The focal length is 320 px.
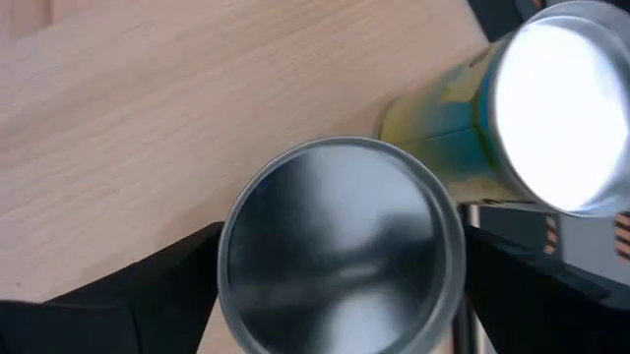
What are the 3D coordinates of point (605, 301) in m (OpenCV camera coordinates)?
(0.054, 0.023, 0.058)

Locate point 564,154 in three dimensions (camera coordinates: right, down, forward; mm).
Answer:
(84, -8, 105)

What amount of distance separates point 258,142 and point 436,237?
0.400 ft

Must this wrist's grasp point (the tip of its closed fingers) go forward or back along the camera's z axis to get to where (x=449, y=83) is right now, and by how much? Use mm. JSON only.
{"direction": "forward", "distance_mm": 21}

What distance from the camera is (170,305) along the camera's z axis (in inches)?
2.79

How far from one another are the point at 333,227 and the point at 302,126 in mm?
112

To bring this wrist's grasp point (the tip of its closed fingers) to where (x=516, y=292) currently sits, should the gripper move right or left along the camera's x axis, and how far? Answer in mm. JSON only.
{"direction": "right", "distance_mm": 40}

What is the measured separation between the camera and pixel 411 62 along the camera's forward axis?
8.23 inches

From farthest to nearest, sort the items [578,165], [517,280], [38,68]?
1. [38,68]
2. [578,165]
3. [517,280]

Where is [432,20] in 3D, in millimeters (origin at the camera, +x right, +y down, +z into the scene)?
(81, -106, 212)

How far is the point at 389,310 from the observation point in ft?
0.304

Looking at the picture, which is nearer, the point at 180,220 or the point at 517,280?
the point at 517,280

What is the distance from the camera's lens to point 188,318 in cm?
8.0

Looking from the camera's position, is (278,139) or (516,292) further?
(278,139)

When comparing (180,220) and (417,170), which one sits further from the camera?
(180,220)

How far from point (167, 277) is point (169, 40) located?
159mm

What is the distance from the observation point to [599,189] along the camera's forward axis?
0.107 meters

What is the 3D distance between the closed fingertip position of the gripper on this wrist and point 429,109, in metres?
0.069

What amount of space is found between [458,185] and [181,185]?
142 mm

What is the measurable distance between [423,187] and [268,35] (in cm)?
14.4

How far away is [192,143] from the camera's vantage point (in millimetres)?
181

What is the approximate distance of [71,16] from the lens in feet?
0.564

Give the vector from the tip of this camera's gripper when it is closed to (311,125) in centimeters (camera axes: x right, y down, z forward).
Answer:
(-1.1, -5.1, 8.6)

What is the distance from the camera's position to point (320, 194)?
0.092m

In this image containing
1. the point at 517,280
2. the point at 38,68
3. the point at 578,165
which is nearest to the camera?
the point at 517,280

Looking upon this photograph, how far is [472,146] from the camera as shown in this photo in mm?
112
